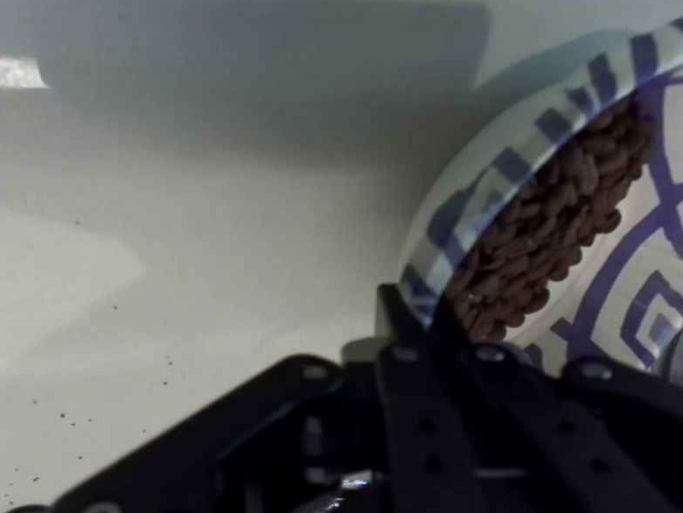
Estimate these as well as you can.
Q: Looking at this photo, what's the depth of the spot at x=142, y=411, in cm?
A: approximately 21.4 centimetres
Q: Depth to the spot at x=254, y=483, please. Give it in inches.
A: approximately 4.1 inches
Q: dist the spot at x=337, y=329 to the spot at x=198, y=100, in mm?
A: approximately 100 millimetres
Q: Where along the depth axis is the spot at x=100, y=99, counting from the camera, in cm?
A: approximately 14.4 centimetres
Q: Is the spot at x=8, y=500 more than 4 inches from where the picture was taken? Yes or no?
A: yes
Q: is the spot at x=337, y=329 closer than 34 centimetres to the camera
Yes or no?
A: yes
